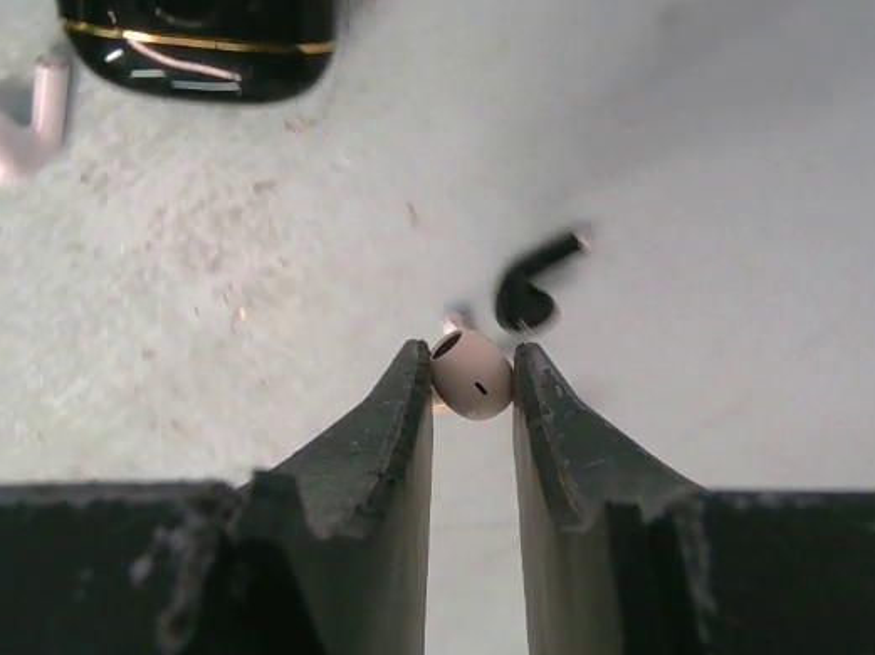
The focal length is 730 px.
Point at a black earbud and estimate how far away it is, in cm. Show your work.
Position in the image: (526, 308)
Edges: (512, 330), (557, 236)
Span in the image = √((557 - 512)² + (330 - 236)²) = 104 px
Actual span ≈ 2.8 cm
Distance = focal length × actual span / span in the image = 730 × 2.8 / 104 = 19.7 cm
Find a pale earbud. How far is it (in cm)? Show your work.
Position in the image: (472, 375)
Edges: (443, 336), (498, 413)
Span in the image = √((498 - 443)² + (413 - 336)²) = 95 px
Actual span ≈ 1.9 cm
Distance = focal length × actual span / span in the image = 730 × 1.9 / 95 = 14.6 cm
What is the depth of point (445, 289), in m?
0.20
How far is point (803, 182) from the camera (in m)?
0.19
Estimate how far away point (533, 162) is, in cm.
18.1
